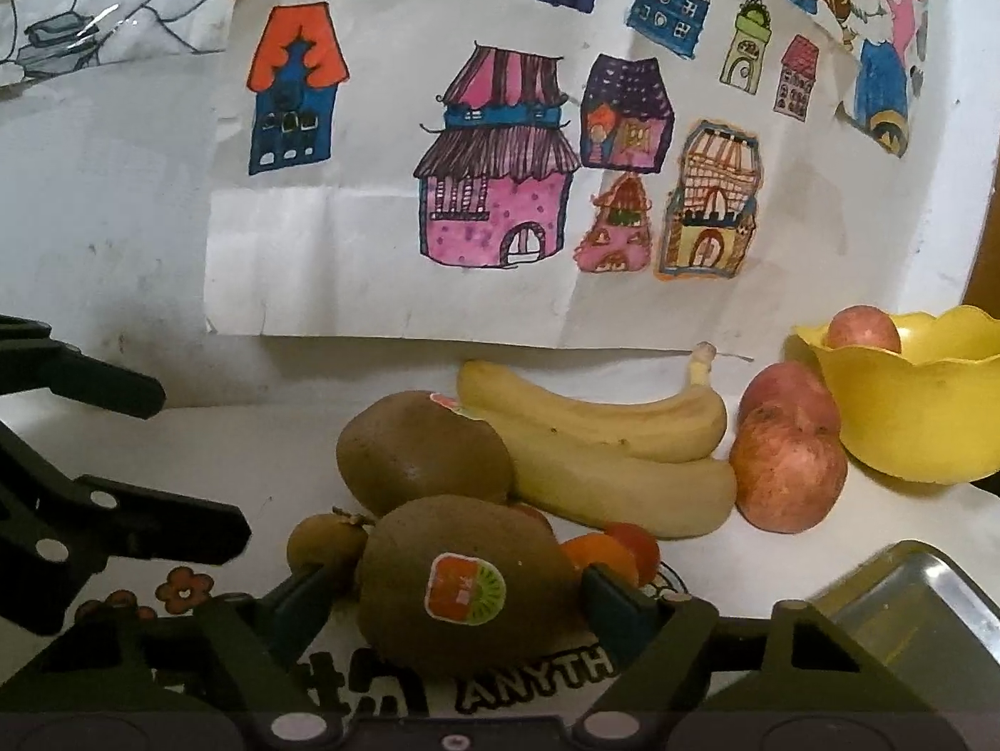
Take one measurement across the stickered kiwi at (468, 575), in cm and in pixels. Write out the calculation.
Physical span ≈ 5.2 cm
Edges: (467, 498), (470, 674)
Span in the image = sqrt((470 - 467)^2 + (674 - 498)^2) = 176 px
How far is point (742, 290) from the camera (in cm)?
32.0
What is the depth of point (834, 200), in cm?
30.1
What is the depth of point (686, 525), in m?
0.218
